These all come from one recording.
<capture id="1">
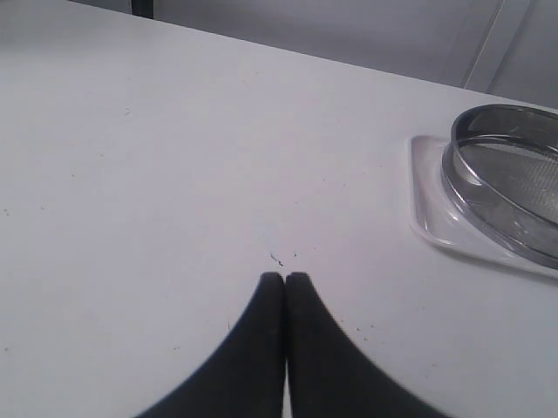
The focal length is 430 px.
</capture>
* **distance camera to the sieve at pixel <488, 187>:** 14.8 inches
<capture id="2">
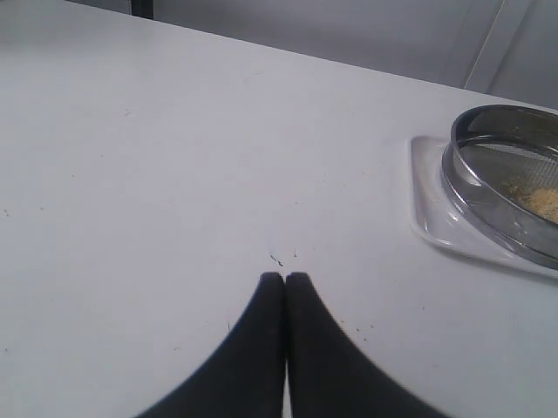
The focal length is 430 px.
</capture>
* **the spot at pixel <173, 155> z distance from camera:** 16.9 inches
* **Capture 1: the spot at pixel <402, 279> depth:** 13.4 inches
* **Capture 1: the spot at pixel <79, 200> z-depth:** 14.2 inches
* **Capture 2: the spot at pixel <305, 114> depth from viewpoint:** 21.2 inches
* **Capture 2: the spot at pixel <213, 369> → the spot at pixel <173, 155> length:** 14.7 inches
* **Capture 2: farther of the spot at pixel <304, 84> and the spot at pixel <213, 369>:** The spot at pixel <304, 84>
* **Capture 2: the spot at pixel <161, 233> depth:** 13.5 inches
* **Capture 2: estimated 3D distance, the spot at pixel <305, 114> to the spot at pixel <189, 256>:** 10.8 inches
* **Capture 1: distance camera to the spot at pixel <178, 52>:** 24.9 inches
